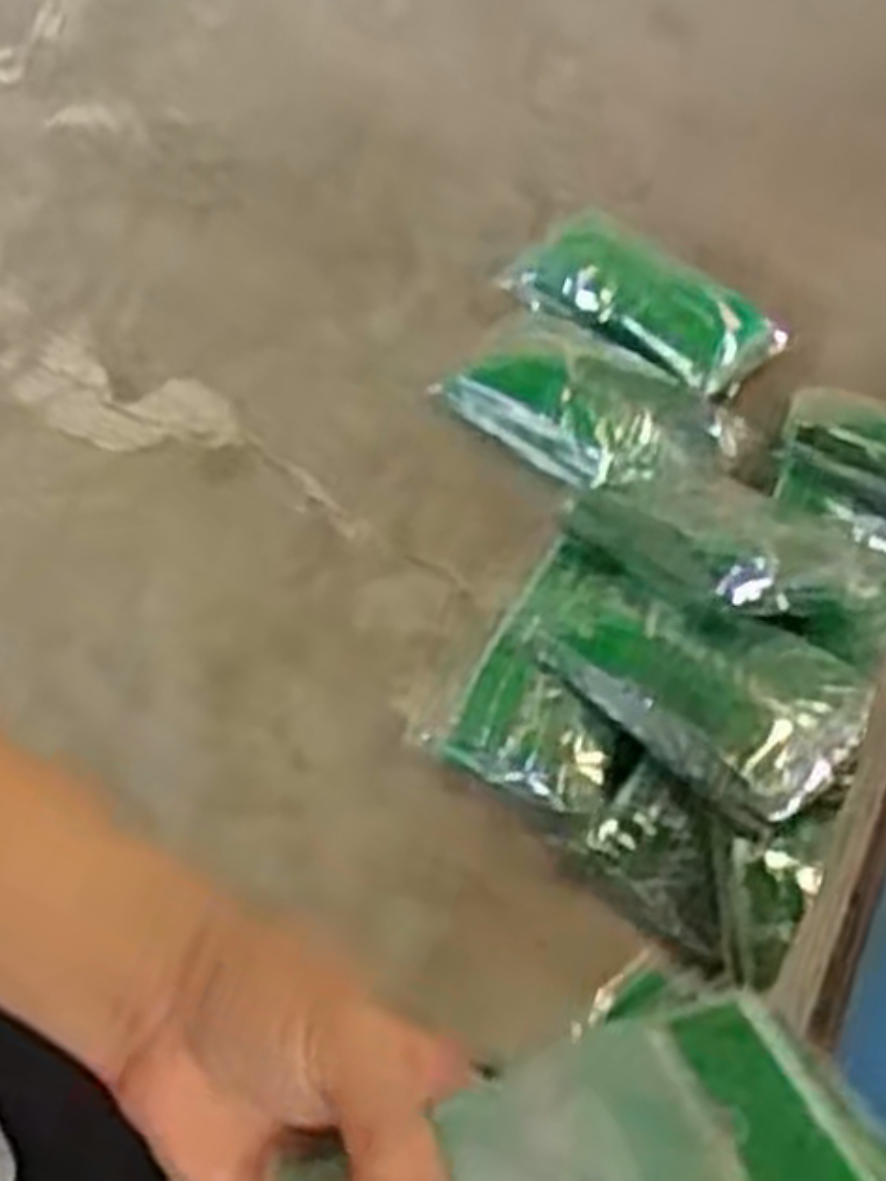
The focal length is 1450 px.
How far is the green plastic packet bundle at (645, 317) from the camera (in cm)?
154.4
